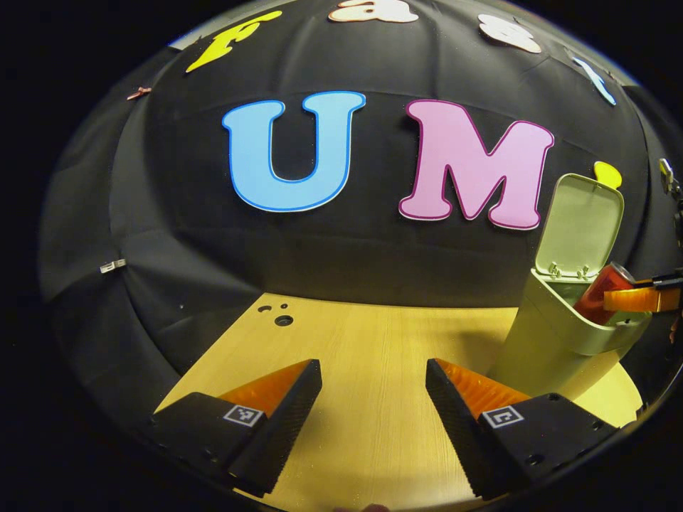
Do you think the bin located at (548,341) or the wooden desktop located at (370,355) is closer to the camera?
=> The bin is the nearer one.
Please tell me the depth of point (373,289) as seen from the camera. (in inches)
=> About 22.9 in.
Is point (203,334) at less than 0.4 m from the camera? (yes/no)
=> no
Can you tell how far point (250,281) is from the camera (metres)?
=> 0.665 m.
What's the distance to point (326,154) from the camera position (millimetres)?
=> 412 mm, roughly.
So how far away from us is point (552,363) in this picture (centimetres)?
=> I'd estimate 15.9 cm.
